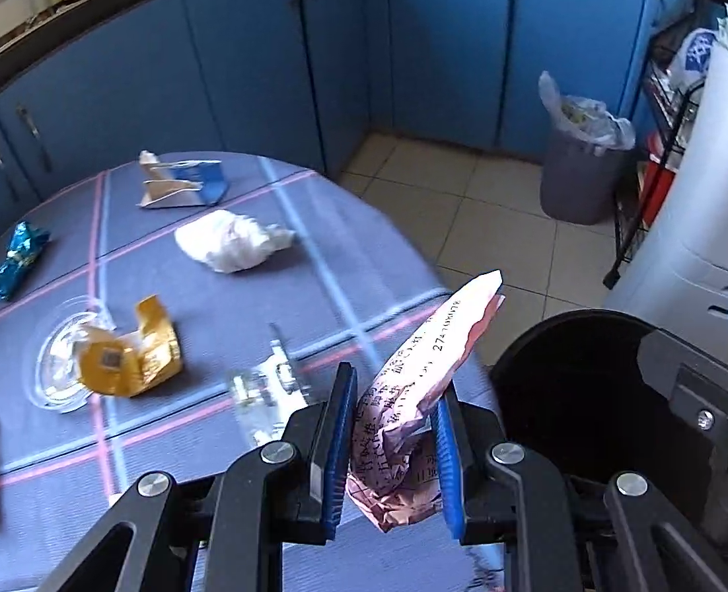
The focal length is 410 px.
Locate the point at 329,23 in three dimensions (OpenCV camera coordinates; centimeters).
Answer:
(-10.5, -73.3, 92.5)

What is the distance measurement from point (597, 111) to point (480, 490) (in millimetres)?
1202

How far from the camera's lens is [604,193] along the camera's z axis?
987 millimetres

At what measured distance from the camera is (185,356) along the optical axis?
0.758ft

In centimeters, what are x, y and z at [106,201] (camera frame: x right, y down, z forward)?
(-25.7, -9.0, 33.8)

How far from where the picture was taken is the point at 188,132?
661mm

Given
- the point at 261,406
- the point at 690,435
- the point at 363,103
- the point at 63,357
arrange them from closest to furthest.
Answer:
the point at 261,406
the point at 63,357
the point at 690,435
the point at 363,103

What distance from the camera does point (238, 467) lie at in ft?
0.243

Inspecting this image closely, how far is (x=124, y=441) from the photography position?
19.9 cm

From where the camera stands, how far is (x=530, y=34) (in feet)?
2.998

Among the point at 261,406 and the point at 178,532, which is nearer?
the point at 178,532

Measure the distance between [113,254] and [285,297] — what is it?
16.7cm

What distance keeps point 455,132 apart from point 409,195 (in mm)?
310

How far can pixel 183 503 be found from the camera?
0.069 meters

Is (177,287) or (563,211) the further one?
(563,211)

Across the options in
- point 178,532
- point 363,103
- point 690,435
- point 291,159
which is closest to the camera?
point 178,532

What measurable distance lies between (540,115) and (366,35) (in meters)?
0.617

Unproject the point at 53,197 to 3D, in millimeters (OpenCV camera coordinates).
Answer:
(-362, -108, 360)

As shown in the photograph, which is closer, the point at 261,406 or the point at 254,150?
the point at 261,406

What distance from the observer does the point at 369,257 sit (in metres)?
0.264

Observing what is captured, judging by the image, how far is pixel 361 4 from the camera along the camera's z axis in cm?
102.2

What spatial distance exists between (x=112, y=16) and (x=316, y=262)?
539mm

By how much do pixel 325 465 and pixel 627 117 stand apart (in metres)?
1.274
